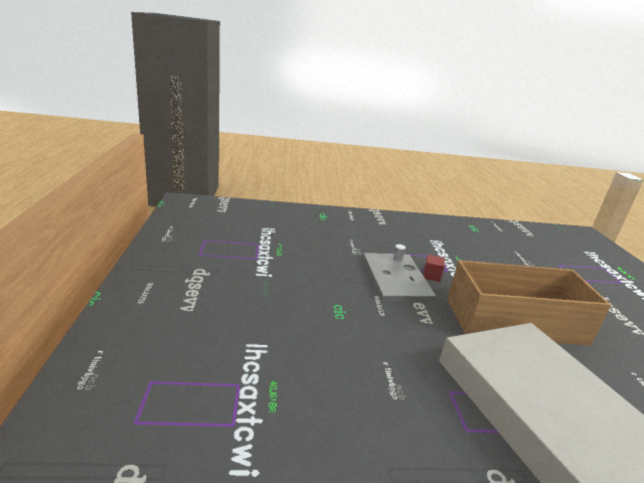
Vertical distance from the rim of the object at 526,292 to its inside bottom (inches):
2.4 in
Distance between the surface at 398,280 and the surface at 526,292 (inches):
7.2 in
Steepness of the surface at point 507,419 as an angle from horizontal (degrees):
90°
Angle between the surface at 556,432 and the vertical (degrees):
90°
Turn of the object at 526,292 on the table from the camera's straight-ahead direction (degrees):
85°
